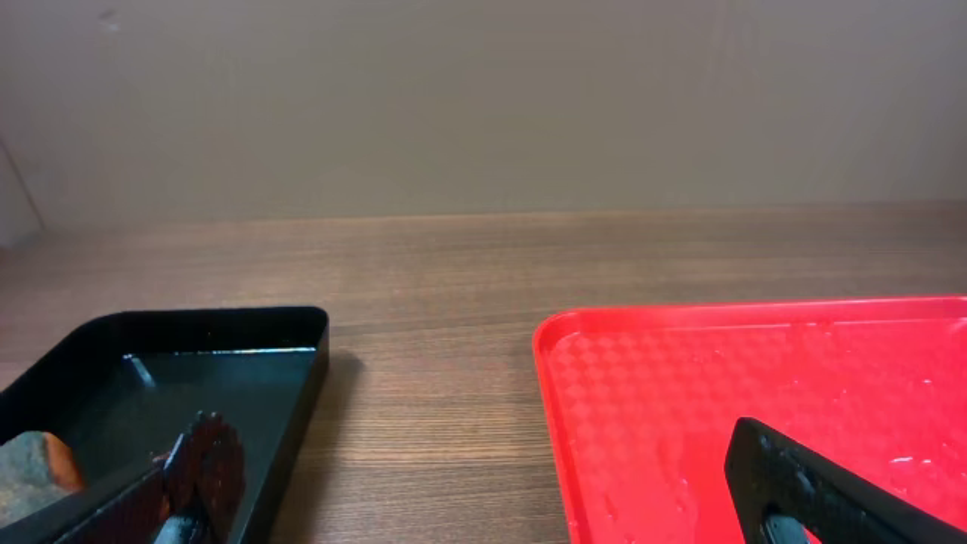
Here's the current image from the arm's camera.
Question: Project the fingertip-to-red tray near <840, 369> vector onto the approach axis: how long is it?
A) 8.6 centimeters B) 21.9 centimeters C) 13.8 centimeters
Answer: B)

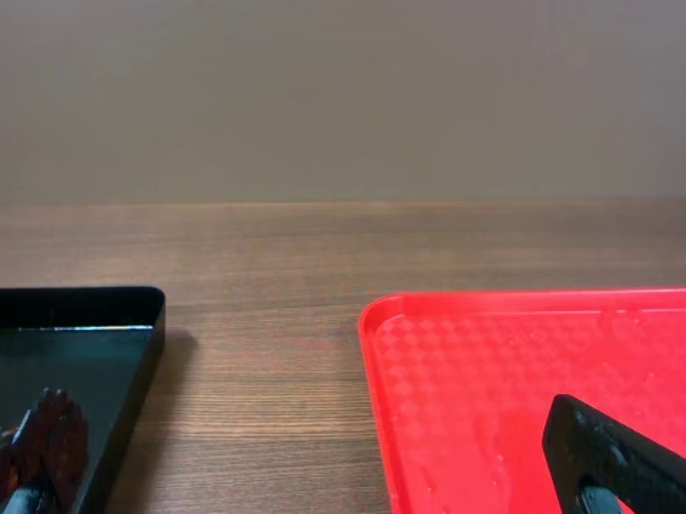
Question: Project the fingertip-to-red tray near <659, 354> vector onto the approach axis: how long is it?
A) 138.0 centimeters B) 40.4 centimeters C) 21.9 centimeters D) 74.7 centimeters
Answer: C)

